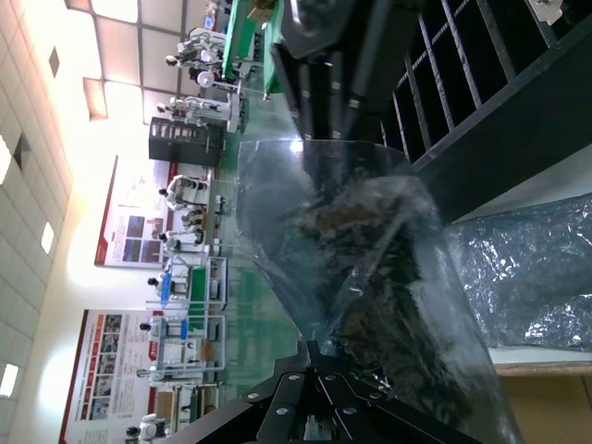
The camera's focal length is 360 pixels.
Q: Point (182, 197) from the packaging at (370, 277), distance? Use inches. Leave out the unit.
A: 239
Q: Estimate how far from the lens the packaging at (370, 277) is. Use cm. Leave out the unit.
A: 18
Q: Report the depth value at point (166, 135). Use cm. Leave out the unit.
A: 705
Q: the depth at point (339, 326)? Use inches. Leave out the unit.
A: 7
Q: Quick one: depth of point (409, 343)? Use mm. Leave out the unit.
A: 171
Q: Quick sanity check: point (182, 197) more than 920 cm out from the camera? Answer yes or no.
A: no
